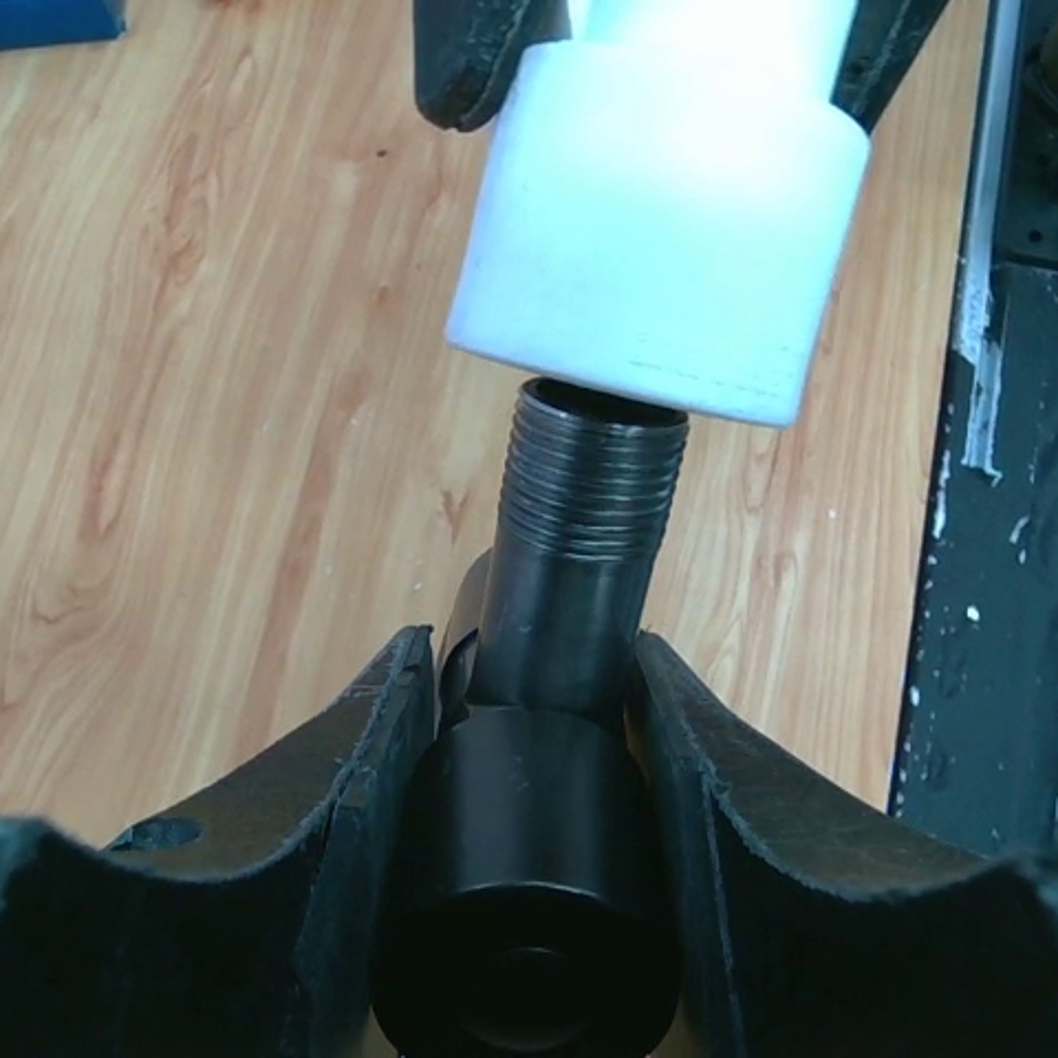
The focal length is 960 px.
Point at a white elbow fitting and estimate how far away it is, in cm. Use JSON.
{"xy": [675, 166], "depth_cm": 8.3}
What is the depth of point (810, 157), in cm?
8.6
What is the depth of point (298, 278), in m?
0.45
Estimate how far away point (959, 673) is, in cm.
39.7
